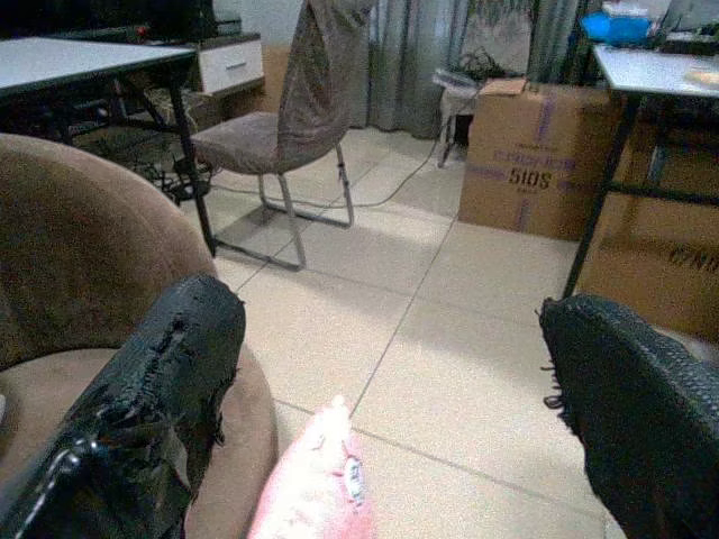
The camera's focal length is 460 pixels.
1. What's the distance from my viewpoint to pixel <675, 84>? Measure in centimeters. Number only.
95.7
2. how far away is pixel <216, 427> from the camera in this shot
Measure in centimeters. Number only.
8.1
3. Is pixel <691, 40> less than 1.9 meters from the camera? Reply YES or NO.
YES
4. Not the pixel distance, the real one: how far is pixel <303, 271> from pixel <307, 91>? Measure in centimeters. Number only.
58.7
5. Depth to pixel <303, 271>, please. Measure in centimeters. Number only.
157.6
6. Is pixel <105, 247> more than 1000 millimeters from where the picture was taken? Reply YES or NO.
NO
